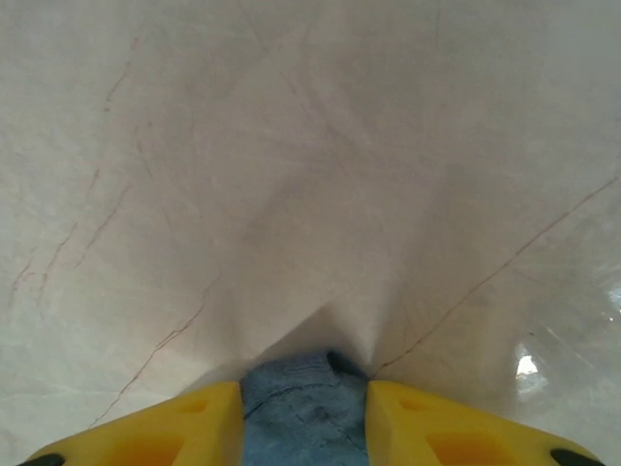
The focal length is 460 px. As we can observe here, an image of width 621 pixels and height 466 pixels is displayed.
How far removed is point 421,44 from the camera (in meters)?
0.068

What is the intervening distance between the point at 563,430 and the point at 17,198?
4.76 inches

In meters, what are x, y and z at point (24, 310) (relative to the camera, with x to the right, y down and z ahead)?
(-0.070, 0.019, 0.109)

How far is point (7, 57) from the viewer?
0.274ft

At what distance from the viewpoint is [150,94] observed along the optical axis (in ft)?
0.262

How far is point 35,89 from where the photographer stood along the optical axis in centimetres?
8.5

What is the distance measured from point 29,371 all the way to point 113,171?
68 mm

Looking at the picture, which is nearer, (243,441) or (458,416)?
(458,416)

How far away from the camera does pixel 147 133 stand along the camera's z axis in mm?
83

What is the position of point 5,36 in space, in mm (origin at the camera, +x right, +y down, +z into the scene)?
(-57, -37, 82)

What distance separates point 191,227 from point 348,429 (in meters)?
0.053

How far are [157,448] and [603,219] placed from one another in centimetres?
7.8

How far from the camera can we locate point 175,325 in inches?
3.91

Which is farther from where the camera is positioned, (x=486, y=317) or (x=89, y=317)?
(x=89, y=317)

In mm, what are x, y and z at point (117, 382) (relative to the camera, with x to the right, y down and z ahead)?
(-48, 37, 111)

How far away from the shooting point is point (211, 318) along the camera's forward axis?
9.6 cm

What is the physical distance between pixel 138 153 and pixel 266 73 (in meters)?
0.030

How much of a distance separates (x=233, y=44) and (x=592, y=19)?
5.2 centimetres

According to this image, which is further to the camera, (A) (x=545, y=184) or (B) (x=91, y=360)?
(B) (x=91, y=360)

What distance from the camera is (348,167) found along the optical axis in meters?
0.077

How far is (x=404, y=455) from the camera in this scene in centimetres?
6.3
